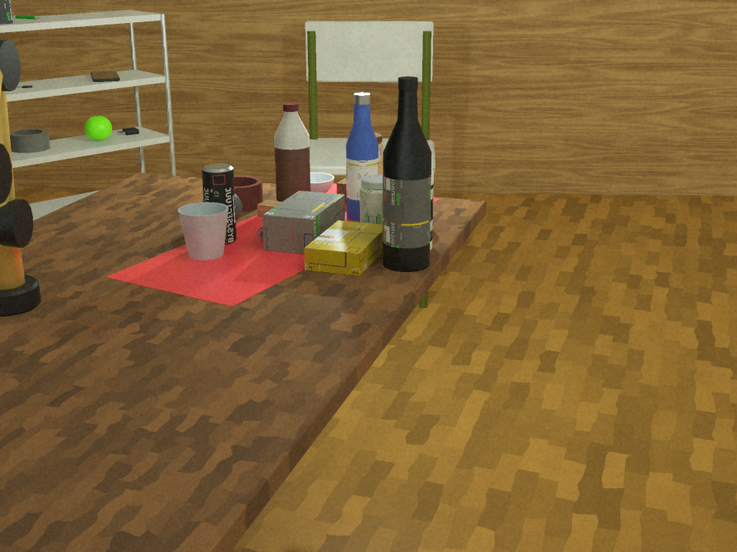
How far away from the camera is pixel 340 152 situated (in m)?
3.183

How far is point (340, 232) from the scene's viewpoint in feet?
5.383

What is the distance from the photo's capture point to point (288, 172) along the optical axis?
6.156 ft

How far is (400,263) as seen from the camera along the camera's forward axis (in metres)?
1.568

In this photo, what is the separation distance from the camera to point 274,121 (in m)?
4.393

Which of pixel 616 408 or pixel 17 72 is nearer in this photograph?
pixel 17 72

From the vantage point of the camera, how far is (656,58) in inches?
165.99

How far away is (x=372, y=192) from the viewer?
5.631ft

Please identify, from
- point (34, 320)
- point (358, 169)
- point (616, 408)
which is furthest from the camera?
point (616, 408)

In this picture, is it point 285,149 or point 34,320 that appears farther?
point 285,149

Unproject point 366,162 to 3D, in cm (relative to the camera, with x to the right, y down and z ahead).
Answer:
(-0.3, -20.7, 179.7)

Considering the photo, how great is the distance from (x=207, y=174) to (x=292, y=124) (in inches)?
10.30

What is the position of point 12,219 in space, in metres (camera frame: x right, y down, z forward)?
(-0.489, -0.078, 1.360)

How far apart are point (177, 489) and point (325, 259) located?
2.111 ft

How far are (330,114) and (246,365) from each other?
3.231 meters

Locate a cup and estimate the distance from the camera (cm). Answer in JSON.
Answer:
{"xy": [204, 229], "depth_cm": 160.2}

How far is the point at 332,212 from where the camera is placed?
67.72 inches

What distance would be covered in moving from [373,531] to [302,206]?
0.716 m
